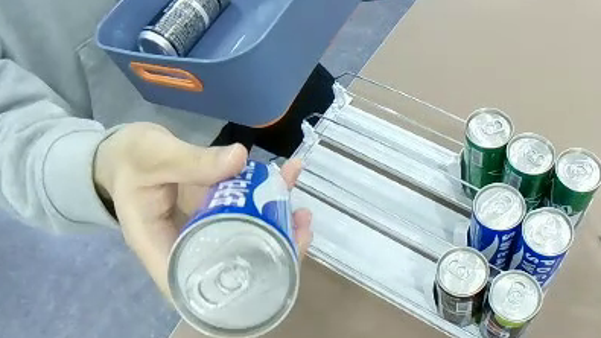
Along the horizontal axis of the image, is the dark can seen at 177,31 left or right of the blue plastic bin seen at 298,17?
left
Can you confirm whether the blue-and-white can seen at 545,241 is narrower than 0.03 meters?
no
Holding the camera still, in which sideways direction must the blue-and-white can seen at 545,241 be moved to be centred in the image?
left
To place the blue-and-white can seen at 545,241 at the blue plastic bin seen at 298,17, would a person move it down or up in the picture?
up
